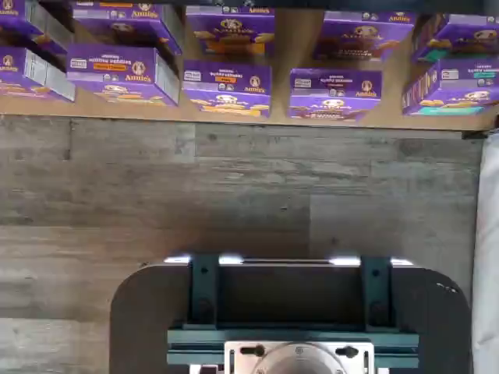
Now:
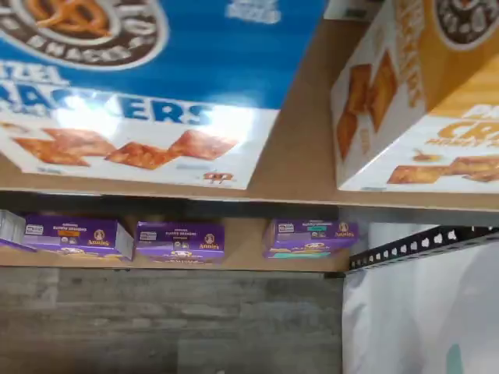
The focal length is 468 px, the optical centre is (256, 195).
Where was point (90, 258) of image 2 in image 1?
[233, 111]
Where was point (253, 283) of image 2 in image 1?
[385, 142]
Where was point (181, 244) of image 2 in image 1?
[336, 91]
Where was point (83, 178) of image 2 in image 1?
out of view
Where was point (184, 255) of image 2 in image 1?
[334, 105]
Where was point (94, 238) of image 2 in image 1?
[250, 85]
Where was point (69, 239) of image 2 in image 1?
[226, 86]
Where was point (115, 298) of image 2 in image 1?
[249, 154]
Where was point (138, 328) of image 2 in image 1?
[271, 183]
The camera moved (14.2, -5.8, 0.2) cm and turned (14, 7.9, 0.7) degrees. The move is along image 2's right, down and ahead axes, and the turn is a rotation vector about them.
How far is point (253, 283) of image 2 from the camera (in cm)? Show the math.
In image 1: (385, 142)
Lens distortion: small
With the camera's turn undone = (385, 142) rotated by (-14, -7.9, -0.7) degrees = (318, 256)
Disparity in x = 318 - 253 = 65 px
Pixels from centre = 318 - 256 = 62 px
Depth = (focal length × move right - pixels from centre × move ahead) / disparity = (468 × 14.2 - 62 × 0.2) / 65 = (6645.6 - 12.4) / 65 = 6633.2 / 65 = 102.0 cm
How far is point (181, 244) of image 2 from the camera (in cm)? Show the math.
In image 1: (336, 91)
Lens distortion: small
With the camera's turn undone = (336, 91) rotated by (-14, -7.9, -0.7) degrees = (269, 207)
Disparity in x = 269 - 181 = 88 px
Pixels from centre = 269 - 256 = 13 px
Depth = (focal length × move right - pixels from centre × move ahead) / disparity = (468 × 14.2 - 13 × 0.2) / 88 = (6645.6 - 2.6) / 88 = 6643 / 88 = 75.5 cm
